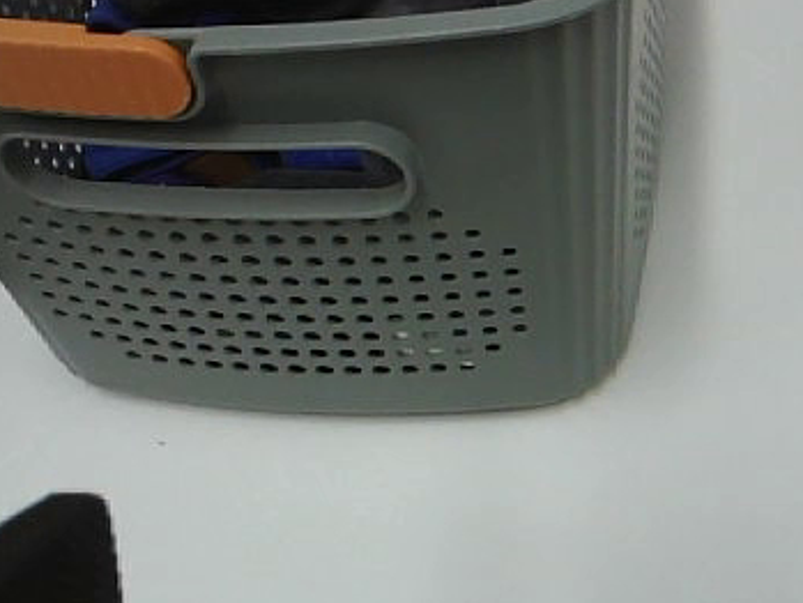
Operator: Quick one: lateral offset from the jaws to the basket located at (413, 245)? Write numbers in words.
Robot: Left: forty-five millimetres
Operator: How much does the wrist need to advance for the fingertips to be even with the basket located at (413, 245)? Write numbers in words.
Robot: Two hundred thirty-one millimetres
